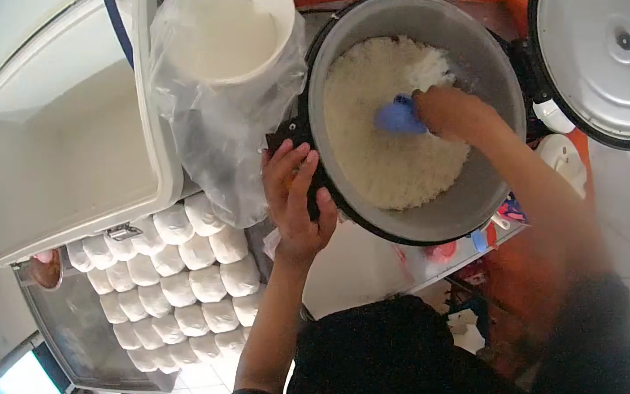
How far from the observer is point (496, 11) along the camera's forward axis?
66.8 centimetres

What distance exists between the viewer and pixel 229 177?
0.332m

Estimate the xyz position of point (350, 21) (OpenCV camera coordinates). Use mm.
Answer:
(42, -225, 302)

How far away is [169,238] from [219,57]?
391 millimetres

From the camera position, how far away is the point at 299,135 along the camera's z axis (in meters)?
0.314

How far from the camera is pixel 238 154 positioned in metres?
0.313

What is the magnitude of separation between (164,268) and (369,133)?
512 millimetres

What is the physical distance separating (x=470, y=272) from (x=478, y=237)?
101.5 centimetres

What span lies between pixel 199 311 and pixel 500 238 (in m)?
0.874

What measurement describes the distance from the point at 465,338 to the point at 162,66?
4.480 feet

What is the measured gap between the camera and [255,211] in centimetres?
31.9

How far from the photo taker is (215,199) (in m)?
0.322

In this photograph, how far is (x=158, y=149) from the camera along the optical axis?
9.66 inches

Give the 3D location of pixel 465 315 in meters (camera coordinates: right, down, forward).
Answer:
(0.663, 0.561, 1.044)

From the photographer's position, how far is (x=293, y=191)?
11.71 inches

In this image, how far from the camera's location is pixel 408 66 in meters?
0.459

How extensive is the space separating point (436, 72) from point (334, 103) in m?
0.216

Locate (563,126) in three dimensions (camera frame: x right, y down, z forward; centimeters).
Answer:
(67.7, -17.7, 51.0)
